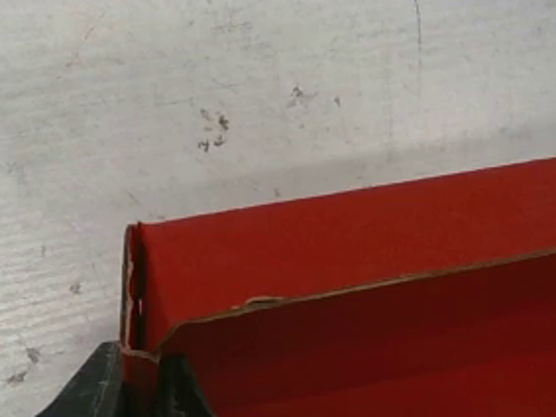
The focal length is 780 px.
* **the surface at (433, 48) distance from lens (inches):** 9
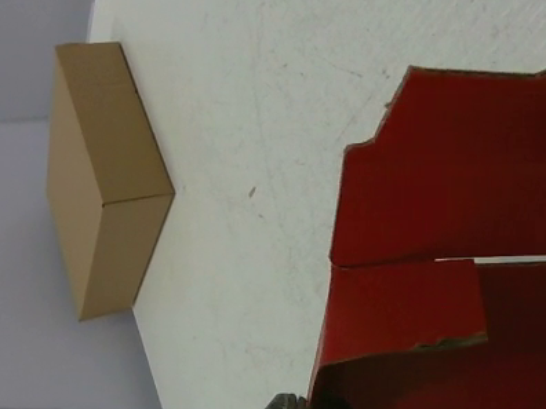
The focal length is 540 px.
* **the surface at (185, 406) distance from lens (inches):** 22
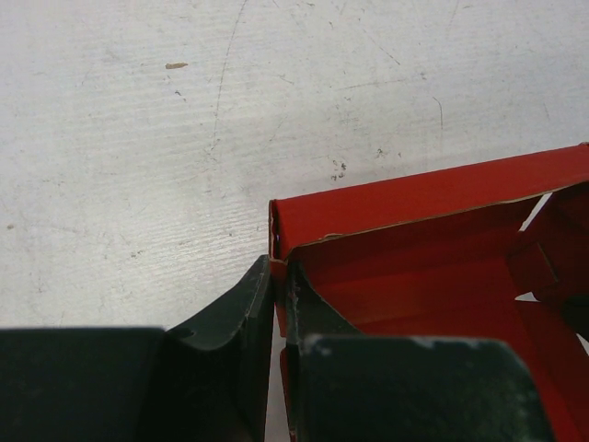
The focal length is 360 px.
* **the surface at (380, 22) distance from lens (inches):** 9
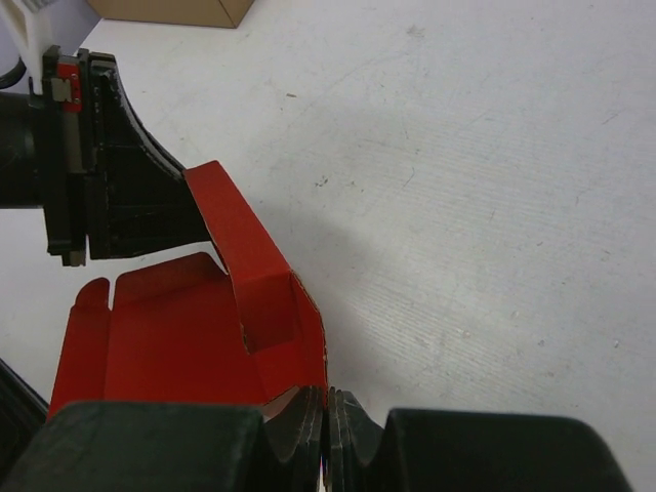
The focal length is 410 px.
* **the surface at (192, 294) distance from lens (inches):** 9
